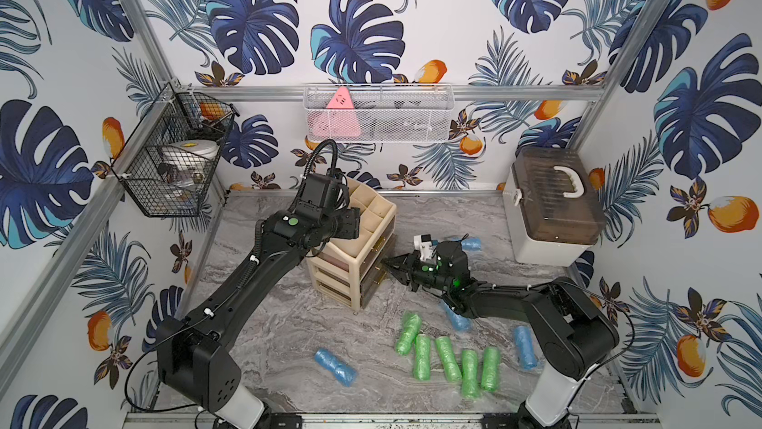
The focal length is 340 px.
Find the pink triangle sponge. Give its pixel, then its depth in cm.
(336, 121), 89.1 cm
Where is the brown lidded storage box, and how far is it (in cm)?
(553, 200), 100.6 cm
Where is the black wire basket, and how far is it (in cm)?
(167, 169), 95.8 cm
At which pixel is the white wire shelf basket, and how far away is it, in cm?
(368, 113), 104.5 cm
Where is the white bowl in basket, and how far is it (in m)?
(192, 154), 0.808 m
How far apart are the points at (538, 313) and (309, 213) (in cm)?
40.0
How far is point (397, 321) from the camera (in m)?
0.934
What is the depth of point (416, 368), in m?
0.837
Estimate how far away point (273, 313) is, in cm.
94.8
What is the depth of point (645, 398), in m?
0.824
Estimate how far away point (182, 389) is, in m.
0.454
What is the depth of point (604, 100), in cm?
94.4
